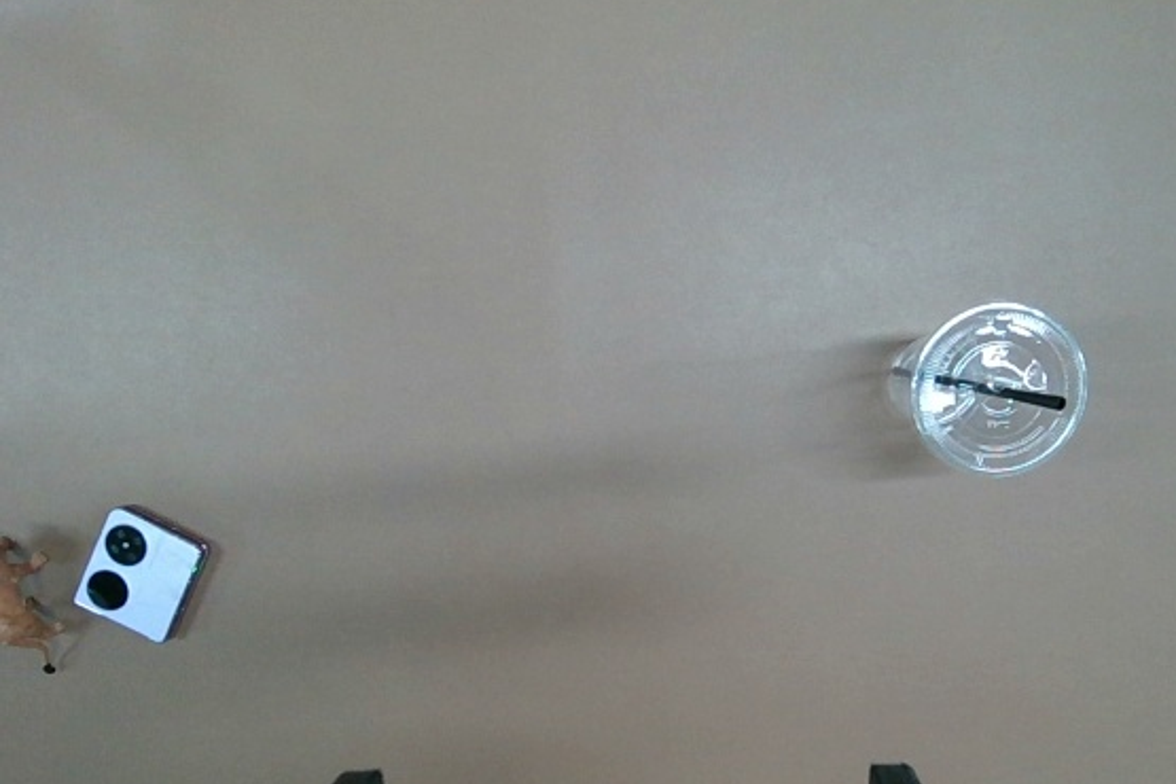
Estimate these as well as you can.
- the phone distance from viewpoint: 611 millimetres
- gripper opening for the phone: 78 millimetres
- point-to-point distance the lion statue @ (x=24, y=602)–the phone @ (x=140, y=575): 93 millimetres
